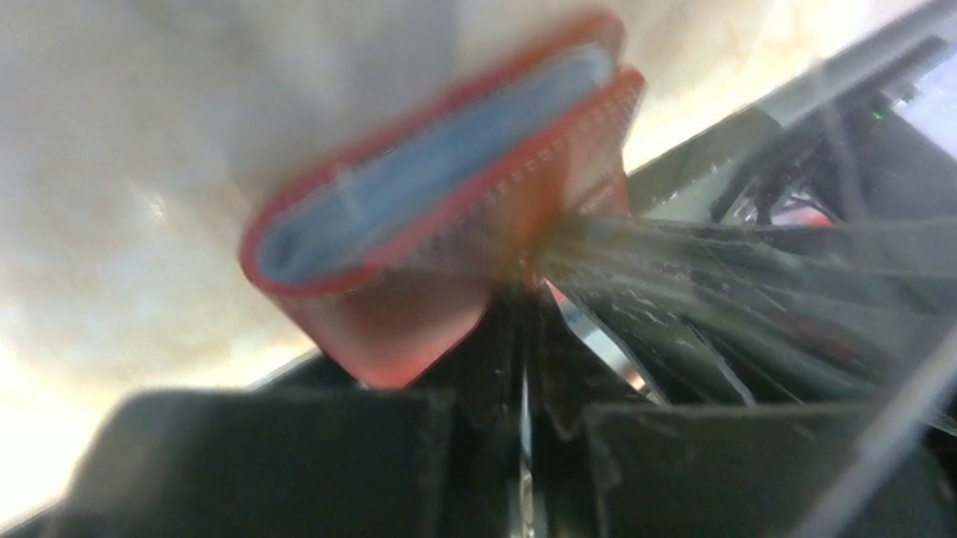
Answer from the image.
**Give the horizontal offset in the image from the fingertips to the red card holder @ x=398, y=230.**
2.1 centimetres to the left

